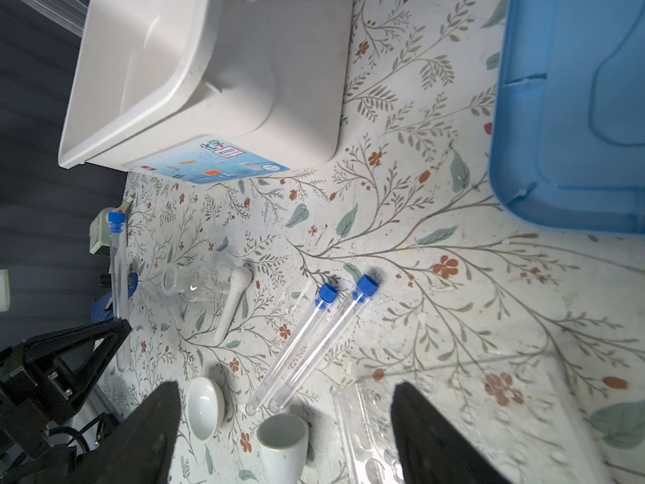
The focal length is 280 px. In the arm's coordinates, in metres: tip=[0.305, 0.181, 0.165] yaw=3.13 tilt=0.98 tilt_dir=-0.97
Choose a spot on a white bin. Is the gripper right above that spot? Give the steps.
White bin: at (209, 76)
Where the gripper would land: (420, 356)
Gap right in the image: about -0.047 m
Gap up in the image: about 0.146 m
Image right, in the arm's axes = (cos(yaw), sin(yaw)) = (cos(3.13), sin(3.13)) = (-1.000, 0.012)
Image up, in the arm's axes = (-sin(yaw), cos(yaw)) = (-0.012, -1.000)
Move = gap right * image right + gap up * image up = -0.047 * (-1.000, 0.012) + 0.146 * (-0.012, -1.000) = (0.045, -0.147) m
Target = tip + move = (0.305, 0.181) + (0.045, -0.147) = (0.350, 0.034) m
Length of the move = sqrt(0.045^2 + (-0.147)^2) = 0.154 m
Lined up (within 0.02 m)? 0.154 >= 0.02, so no
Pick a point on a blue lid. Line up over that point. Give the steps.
Blue lid: at (597, 162)
Where the gripper would land: (420, 356)
Gap right in the image: about 0.111 m
Gap up in the image: about 0.102 m
Image right, in the arm's axes = (cos(yaw), sin(yaw)) = (cos(3.13), sin(3.13)) = (-1.000, 0.012)
Image up, in the arm's axes = (-sin(yaw), cos(yaw)) = (-0.012, -1.000)
Move = gap right * image right + gap up * image up = 0.111 * (-1.000, 0.012) + 0.102 * (-0.012, -1.000) = (-0.112, -0.101) m
Target = tip + move = (0.305, 0.181) + (-0.112, -0.101) = (0.193, 0.080) m
Length of the move = sqrt((-0.112)^2 + (-0.101)^2) = 0.151 m
Lined up to begin with (within 0.02 m)? 0.151 >= 0.02, so no
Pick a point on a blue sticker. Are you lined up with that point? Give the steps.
Blue sticker: at (206, 161)
Where the gripper would land: (420, 356)
Gap right in the image: about -0.162 m
Gap up in the image: about 0.173 m
Image right, in the arm's axes = (cos(yaw), sin(yaw)) = (cos(3.13), sin(3.13)) = (-1.000, 0.012)
Image up, in the arm's axes = (-sin(yaw), cos(yaw)) = (-0.012, -1.000)
Move = gap right * image right + gap up * image up = -0.162 * (-1.000, 0.012) + 0.173 * (-0.012, -1.000) = (0.160, -0.175) m
Target = tip + move = (0.305, 0.181) + (0.160, -0.175) = (0.465, 0.006) m
Length of the move = sqrt(0.160^2 + (-0.175)^2) = 0.237 m
Lined up (within 0.02 m)? 0.237 >= 0.02, so no
